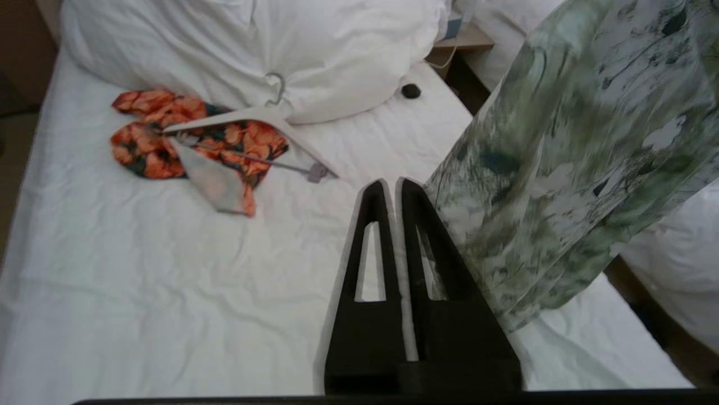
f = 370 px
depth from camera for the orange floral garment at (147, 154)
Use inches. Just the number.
31.6

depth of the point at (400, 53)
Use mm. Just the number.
1044

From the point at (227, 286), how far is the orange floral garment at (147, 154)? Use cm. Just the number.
36.8

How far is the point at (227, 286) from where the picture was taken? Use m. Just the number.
0.682

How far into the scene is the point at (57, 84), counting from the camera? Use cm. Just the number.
97.1

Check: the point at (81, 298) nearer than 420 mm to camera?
no

